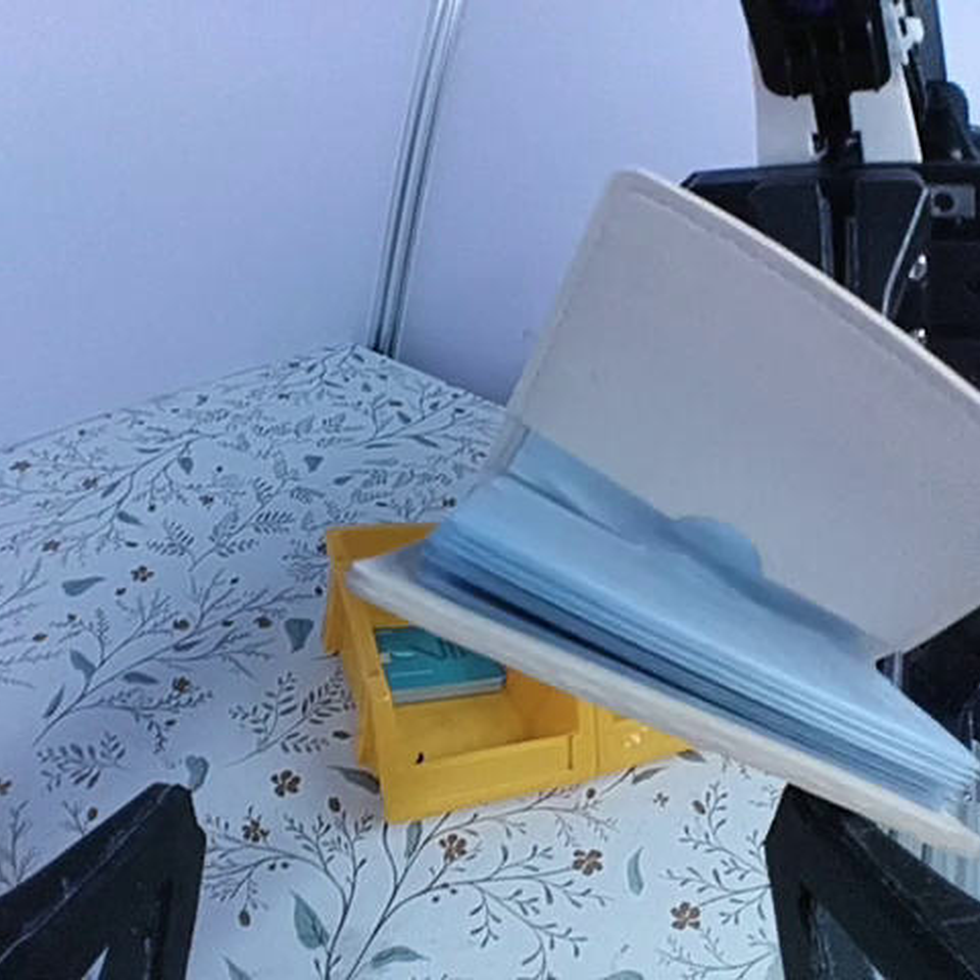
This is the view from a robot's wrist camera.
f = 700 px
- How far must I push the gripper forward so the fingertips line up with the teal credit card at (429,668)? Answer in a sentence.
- The gripper's remaining advance to be level with the teal credit card at (429,668) is 26.5 centimetres.
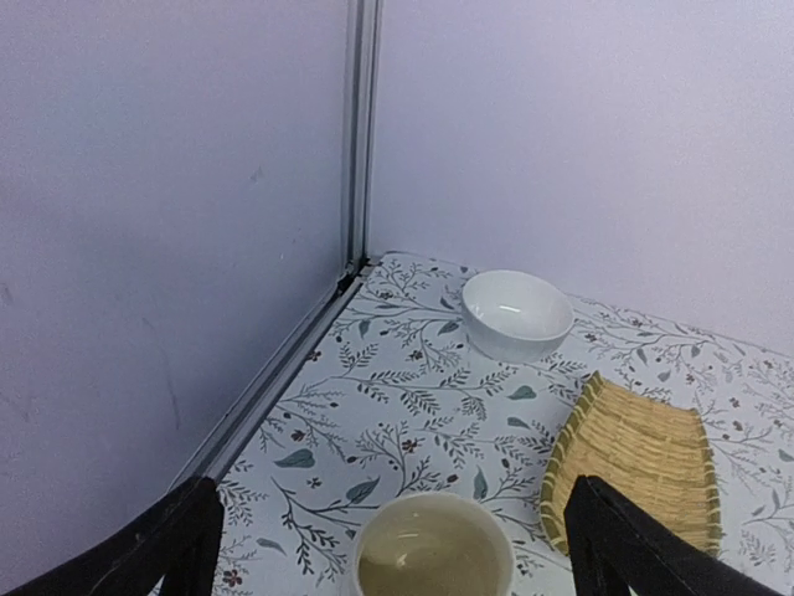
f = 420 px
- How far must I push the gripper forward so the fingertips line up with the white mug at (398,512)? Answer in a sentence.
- The gripper's remaining advance to be level with the white mug at (398,512) is 8.5 centimetres.
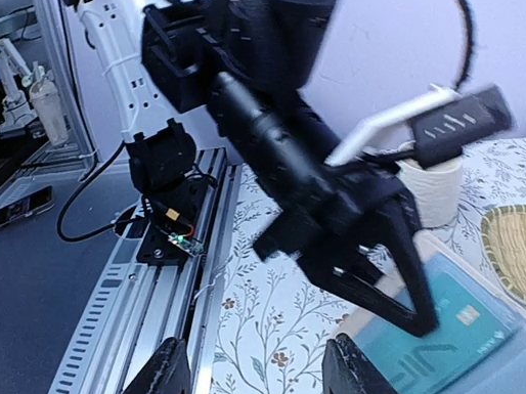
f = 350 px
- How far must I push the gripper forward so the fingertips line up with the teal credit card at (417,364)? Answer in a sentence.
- The gripper's remaining advance to be level with the teal credit card at (417,364) is 3.8 centimetres.
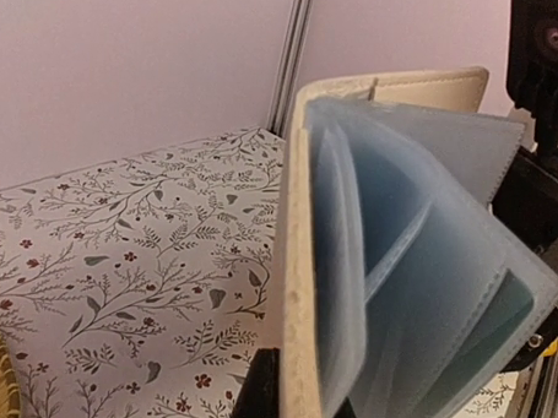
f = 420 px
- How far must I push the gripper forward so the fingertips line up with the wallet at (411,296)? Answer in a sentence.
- The gripper's remaining advance to be level with the wallet at (411,296) is 0.7 centimetres.
